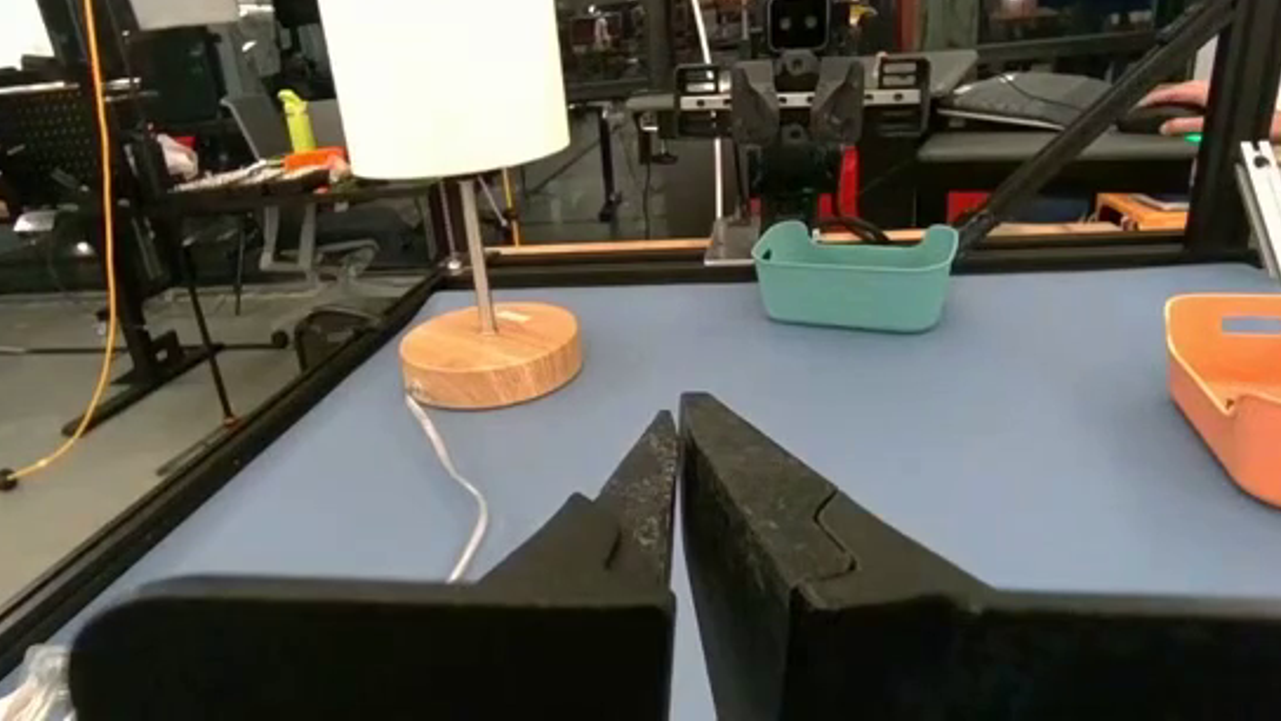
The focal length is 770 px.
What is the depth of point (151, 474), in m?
2.394
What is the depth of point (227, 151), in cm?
318.1
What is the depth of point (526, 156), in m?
0.509
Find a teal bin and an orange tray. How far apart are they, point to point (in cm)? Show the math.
Teal bin: pixel (860, 286), depth ≈ 60.3 cm
Orange tray: pixel (1249, 340), depth ≈ 46.0 cm
Offset across the image ≈ 19.1 cm
Depth offset = 60.3 - 46.0 = 14.3 cm
Total distance = √(offset across the image² + depth offset²) = √(19.1² + 14.3²) = 23.9 cm
